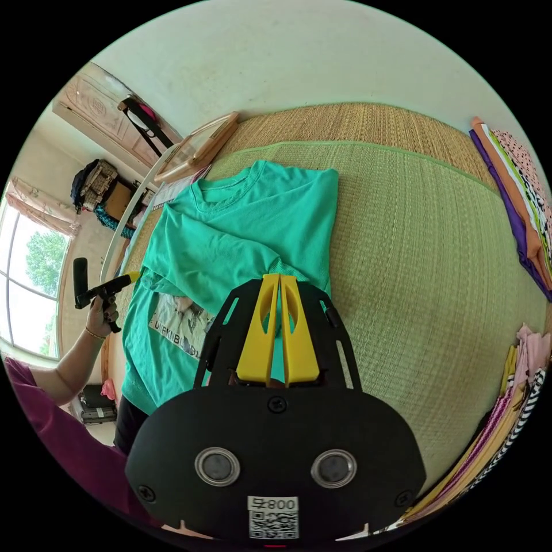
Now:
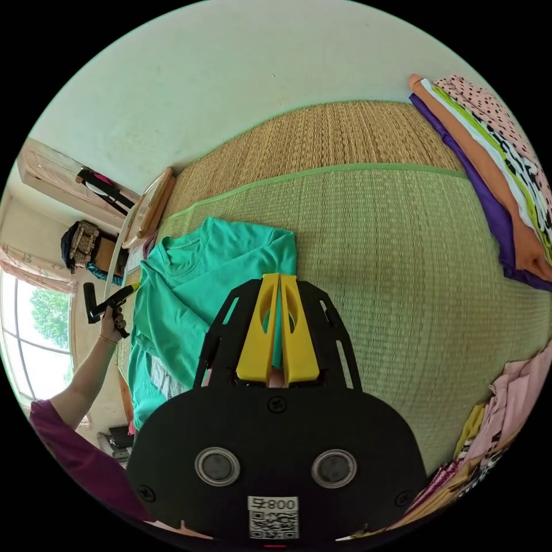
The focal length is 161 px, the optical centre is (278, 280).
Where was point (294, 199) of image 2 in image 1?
[399, 165]
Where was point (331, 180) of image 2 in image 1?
[425, 164]
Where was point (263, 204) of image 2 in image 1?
[371, 159]
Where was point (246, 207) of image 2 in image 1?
[353, 156]
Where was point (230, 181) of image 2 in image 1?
[326, 135]
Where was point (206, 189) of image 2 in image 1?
[293, 134]
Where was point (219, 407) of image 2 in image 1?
on the gripper
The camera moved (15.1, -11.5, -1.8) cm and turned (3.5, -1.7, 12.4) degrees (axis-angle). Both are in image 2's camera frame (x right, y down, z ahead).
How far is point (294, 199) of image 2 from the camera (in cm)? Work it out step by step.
Same point in image 1: (399, 165)
Lens distortion: too large to triangulate
Estimated depth ≈ 21.9 cm
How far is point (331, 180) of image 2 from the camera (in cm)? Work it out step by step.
Same point in image 1: (425, 164)
Lens distortion: too large to triangulate
Estimated depth ≈ 19.7 cm
